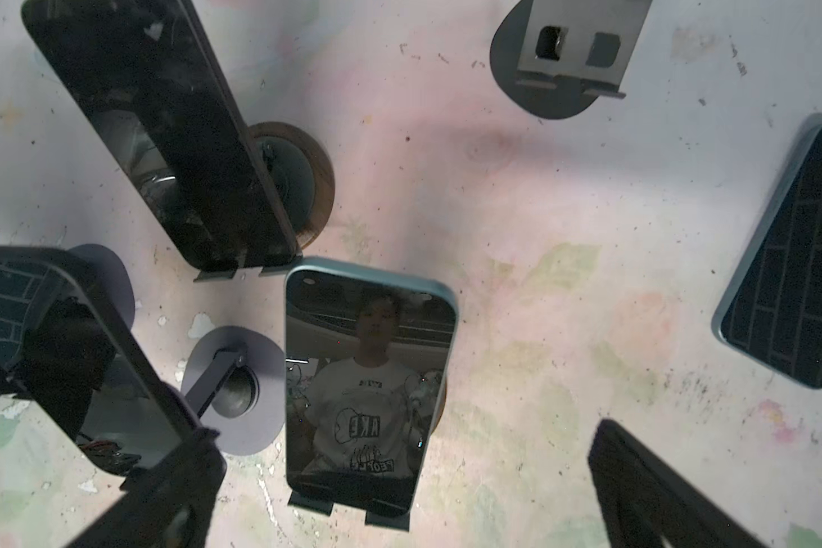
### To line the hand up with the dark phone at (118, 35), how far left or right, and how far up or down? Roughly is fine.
112 mm to the left and 82 mm up to line up with the dark phone at (118, 35).

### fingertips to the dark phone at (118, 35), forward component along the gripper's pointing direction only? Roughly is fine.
That'd be 111 mm.

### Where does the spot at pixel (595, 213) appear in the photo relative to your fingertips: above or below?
In the photo, the spot at pixel (595, 213) is above the fingertips.

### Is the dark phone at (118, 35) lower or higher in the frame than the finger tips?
In the frame, the dark phone at (118, 35) appears higher than the finger tips.

